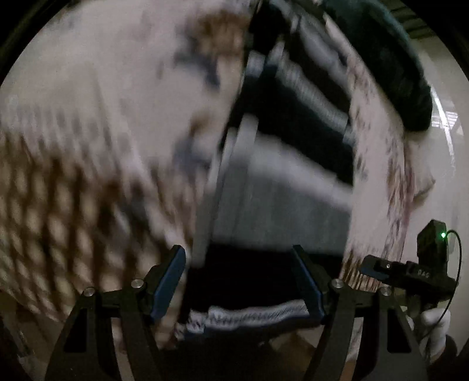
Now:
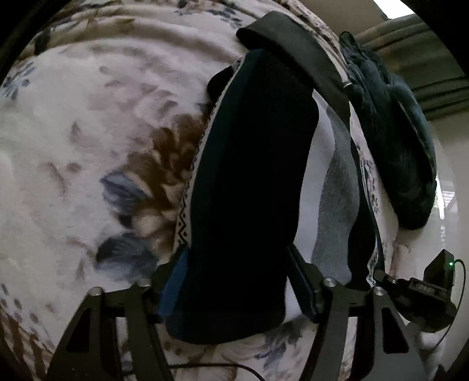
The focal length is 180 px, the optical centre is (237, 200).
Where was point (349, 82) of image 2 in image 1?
[321, 2]
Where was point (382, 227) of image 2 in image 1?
[383, 114]
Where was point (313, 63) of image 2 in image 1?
out of view
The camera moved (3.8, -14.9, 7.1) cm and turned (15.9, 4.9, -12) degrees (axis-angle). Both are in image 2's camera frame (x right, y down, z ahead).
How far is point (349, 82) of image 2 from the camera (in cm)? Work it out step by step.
Same point in image 1: (321, 2)
Lens distortion: too large to triangulate
Depth ≈ 40.6 cm
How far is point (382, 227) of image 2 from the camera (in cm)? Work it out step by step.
Same point in image 1: (383, 114)
Lens distortion: too large to triangulate
Depth ≈ 43.5 cm
